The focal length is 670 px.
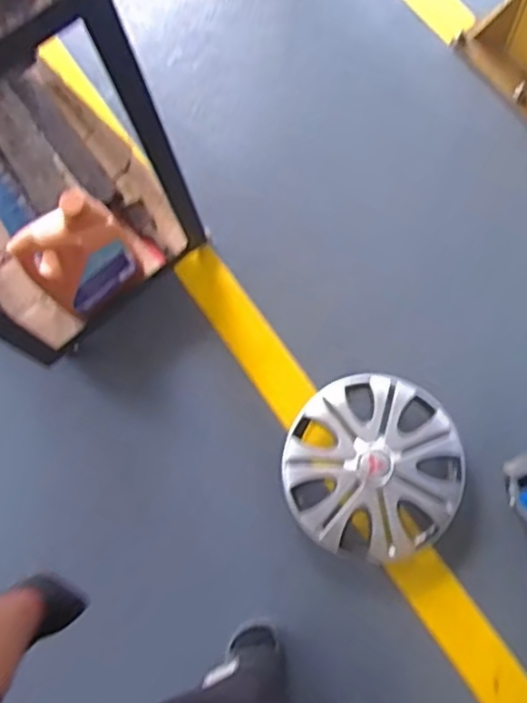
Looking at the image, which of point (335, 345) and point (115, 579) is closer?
point (115, 579)

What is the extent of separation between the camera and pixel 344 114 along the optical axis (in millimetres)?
1738

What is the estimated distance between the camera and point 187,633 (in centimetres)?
146.6

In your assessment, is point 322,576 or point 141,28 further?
point 141,28

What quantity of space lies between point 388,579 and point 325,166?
1.035m

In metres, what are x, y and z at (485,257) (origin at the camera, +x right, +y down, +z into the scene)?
(0.575, -0.243, 1.701)

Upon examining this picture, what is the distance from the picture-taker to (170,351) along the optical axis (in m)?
1.598

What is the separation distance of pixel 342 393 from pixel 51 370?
68.4 cm

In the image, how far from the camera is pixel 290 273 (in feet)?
5.952

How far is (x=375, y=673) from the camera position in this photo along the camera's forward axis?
55.19 inches

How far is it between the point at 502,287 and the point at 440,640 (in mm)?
851

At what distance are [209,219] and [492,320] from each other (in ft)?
2.555

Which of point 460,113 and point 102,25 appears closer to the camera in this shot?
point 102,25

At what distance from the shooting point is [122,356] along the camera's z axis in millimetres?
1610

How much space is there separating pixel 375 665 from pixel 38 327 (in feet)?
3.455

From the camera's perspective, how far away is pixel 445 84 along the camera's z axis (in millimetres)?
1704

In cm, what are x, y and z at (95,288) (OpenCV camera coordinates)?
(-37.2, -14.2, 153.1)

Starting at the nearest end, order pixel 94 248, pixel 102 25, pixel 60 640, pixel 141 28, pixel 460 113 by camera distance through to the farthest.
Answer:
pixel 102 25 → pixel 94 248 → pixel 60 640 → pixel 460 113 → pixel 141 28

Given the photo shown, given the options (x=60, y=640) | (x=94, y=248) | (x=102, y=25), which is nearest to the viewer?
(x=102, y=25)

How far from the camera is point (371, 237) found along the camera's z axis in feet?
5.854

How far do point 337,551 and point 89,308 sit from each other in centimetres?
76.6

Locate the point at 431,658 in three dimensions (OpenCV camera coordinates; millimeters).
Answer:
(350, 635, 1400)

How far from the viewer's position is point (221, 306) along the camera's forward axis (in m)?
1.623
